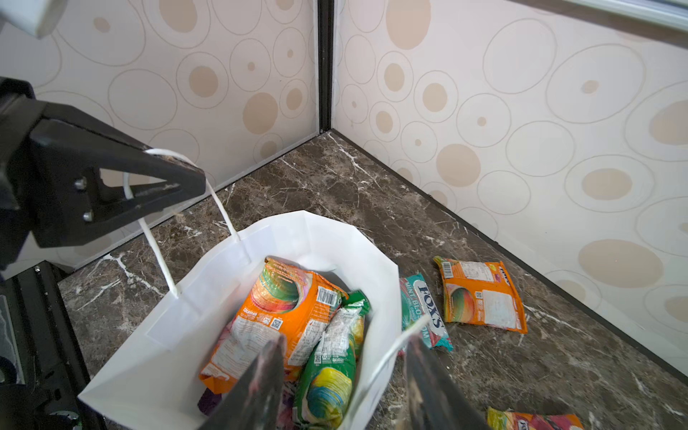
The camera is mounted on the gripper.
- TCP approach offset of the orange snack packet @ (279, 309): 0.150m
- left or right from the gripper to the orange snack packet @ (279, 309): left
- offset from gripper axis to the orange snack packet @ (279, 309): 0.075m left, 0.141m down
